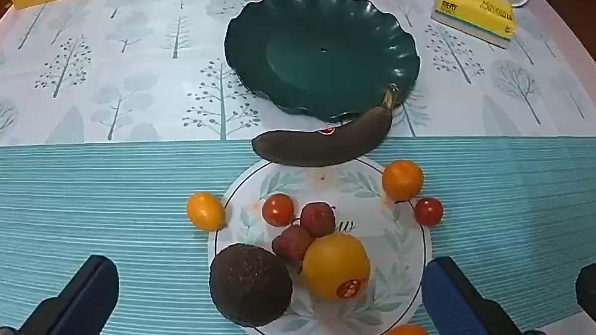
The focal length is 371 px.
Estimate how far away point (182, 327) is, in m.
0.276
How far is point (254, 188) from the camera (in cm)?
35.0
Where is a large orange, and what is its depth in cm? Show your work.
Location: (335, 267)
Edge pixels: (302, 266), (371, 266)
Span in pixels = 371 − 302 = 69 px
Physical span ≈ 5.3 cm
Depth = focal length × physical span / span in pixels = 371 × 5.3 / 69 = 28.5 cm
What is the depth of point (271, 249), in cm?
30.1
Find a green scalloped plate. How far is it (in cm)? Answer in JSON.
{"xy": [323, 55], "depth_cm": 44.5}
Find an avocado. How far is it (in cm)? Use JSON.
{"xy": [250, 284], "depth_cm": 24.2}
